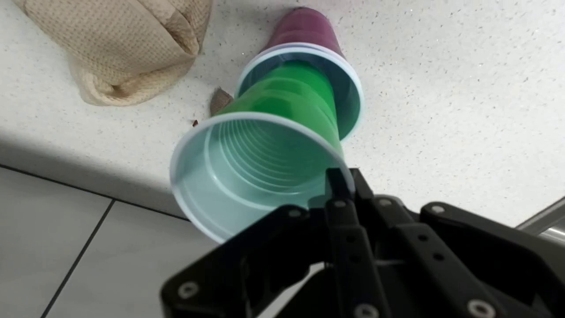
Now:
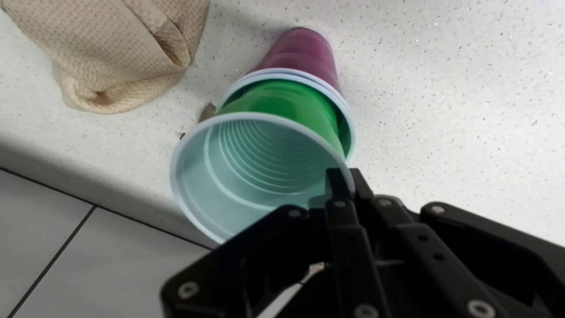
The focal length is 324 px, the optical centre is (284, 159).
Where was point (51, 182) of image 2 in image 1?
[70, 181]
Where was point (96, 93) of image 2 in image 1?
[113, 87]
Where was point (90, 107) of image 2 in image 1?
[110, 100]
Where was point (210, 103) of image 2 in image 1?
[219, 89]
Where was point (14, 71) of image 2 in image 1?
[29, 75]
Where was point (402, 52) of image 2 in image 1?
[398, 23]
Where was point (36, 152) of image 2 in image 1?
[54, 152]
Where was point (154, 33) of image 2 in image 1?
[165, 25]
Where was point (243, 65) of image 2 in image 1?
[249, 49]
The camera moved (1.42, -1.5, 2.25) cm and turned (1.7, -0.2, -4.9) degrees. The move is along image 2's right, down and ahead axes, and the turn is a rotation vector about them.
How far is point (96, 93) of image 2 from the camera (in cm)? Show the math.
Same point in image 1: (113, 87)
Lens distortion: small
Without the rotation = (113, 87) rotated by (-1.7, 0.2, 4.9) degrees = (122, 83)
Parallax in x = 122 - 96 = 26 px
Pixels from centre = 122 - 284 = -162 px
Depth = (focal length * move right - pixels from centre * move ahead) / parallax = (324 * 1.42 - (-162) * 2.25) / 26 = (460.08 - (-364.5)) / 26 = 824.58 / 26 = 31.7 cm
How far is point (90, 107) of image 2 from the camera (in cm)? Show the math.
Same point in image 1: (110, 100)
Lens distortion: small
Without the rotation = (110, 100) rotated by (-1.7, 0.2, 4.9) degrees = (118, 96)
Parallax in x = 118 - 90 = 28 px
Pixels from centre = 118 - 284 = -166 px
Depth = (focal length * move right - pixels from centre * move ahead) / parallax = (324 * 1.42 - (-166) * 2.25) / 28 = (460.08 - (-373.5)) / 28 = 833.58 / 28 = 29.8 cm
